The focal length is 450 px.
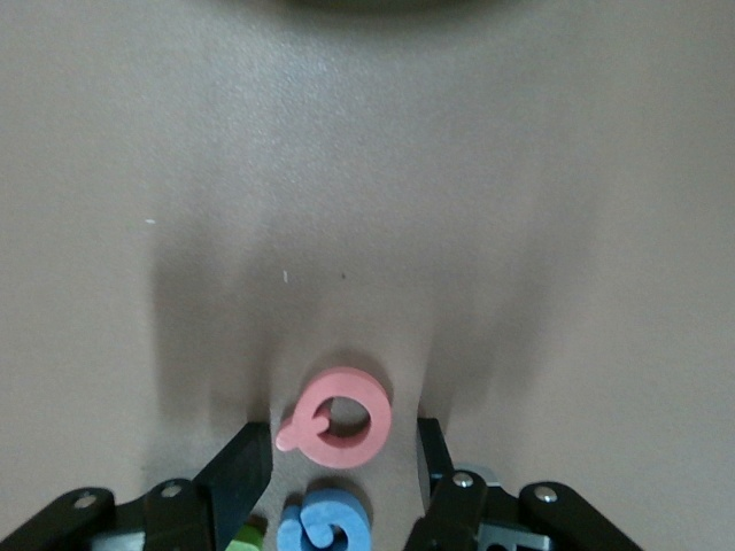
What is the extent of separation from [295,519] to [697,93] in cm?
19.5

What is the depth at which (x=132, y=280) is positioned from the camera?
0.462 ft

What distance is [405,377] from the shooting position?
0.152m

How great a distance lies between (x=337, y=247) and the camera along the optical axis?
144mm

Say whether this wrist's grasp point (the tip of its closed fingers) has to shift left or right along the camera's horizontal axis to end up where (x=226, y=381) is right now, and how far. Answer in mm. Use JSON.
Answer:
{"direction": "left", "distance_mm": 37}

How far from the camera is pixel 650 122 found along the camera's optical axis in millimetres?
146

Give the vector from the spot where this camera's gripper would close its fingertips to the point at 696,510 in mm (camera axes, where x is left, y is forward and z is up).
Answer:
(-135, 4, -29)

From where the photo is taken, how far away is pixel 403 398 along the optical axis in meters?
0.153

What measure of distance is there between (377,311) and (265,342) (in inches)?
1.50

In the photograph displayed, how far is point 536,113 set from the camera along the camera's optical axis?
0.469 ft

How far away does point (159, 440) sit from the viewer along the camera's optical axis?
0.148 meters

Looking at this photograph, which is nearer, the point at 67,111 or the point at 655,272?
the point at 67,111

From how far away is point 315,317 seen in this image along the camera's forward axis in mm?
147

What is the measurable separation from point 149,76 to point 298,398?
0.366 feet

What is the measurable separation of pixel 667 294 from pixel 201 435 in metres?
0.168

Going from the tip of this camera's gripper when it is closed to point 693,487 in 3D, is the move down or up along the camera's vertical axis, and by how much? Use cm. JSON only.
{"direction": "down", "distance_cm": 1.9}

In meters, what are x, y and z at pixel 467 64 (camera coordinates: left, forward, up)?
(-0.031, 0.139, 0.067)

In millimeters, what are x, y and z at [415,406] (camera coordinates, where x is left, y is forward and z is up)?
(-15, 153, -45)

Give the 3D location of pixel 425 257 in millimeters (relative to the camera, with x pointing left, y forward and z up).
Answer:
(-18, 147, 6)

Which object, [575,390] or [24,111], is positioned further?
[575,390]

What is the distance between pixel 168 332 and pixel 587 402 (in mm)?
146

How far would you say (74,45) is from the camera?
5.15 inches

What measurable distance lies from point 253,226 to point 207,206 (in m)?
0.016

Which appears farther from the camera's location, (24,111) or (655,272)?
(655,272)

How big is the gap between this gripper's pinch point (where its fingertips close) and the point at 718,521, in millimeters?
148
